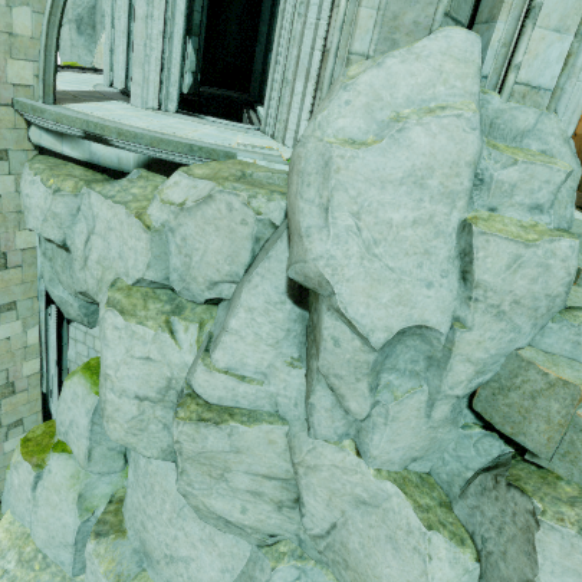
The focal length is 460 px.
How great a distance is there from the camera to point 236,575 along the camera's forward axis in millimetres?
7493

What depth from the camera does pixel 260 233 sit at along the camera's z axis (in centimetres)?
601

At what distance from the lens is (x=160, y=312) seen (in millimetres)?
6848

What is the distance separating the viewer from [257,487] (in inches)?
255

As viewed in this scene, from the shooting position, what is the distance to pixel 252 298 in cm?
569

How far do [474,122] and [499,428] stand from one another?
3053 mm

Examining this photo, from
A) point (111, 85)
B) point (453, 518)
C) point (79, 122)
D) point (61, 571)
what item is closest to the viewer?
point (453, 518)

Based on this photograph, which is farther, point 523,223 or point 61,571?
point 61,571

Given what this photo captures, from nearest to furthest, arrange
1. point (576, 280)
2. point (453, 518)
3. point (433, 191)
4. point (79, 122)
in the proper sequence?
point (433, 191), point (453, 518), point (576, 280), point (79, 122)

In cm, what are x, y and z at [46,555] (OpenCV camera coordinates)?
(-516, 553, 1002)

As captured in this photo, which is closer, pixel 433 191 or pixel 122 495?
pixel 433 191

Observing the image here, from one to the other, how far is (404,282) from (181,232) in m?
3.58

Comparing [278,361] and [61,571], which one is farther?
[61,571]

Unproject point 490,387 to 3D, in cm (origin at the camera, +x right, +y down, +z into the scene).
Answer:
(204, 97, 481)

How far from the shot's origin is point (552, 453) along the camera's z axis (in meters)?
4.45

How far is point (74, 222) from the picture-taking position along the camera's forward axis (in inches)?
296

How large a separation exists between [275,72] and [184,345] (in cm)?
644

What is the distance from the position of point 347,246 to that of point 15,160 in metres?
7.74

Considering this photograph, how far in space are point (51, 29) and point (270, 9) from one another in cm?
1106

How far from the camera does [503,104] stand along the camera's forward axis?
4.36 m

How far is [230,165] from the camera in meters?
7.10

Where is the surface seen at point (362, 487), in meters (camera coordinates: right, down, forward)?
(0.80, 2.18, 5.31)

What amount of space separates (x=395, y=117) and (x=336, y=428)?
3.33 meters
